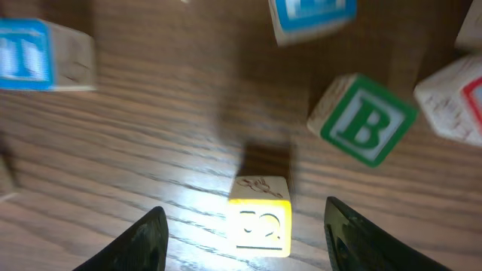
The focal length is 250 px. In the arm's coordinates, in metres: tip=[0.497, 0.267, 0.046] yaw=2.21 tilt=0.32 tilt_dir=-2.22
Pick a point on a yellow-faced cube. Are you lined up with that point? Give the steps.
Yellow-faced cube: at (260, 203)
Spot straight below the gripper: (242, 203)
Error right in the picture ≈ 0.008 m
Error up in the picture ≈ 0.001 m
Picture right, in the arm's axes = (cos(yaw), sin(yaw)) = (cos(2.21), sin(2.21)) = (-0.597, 0.803)
Picture up, in the arm's axes = (-sin(yaw), cos(yaw)) = (-0.803, -0.597)
Move = error right × picture right + error up × picture up = 0.008 × (-0.597, 0.803) + 0.001 × (-0.803, -0.597) = (-0.006, 0.006) m
Goal = tip + move = (0.497, 0.267) + (-0.006, 0.006) = (0.491, 0.273) m
Length of the move = √((-0.006)² + 0.006²) = 0.008 m
Lined up (within 0.02 m)? 0.008 < 0.02, so yes
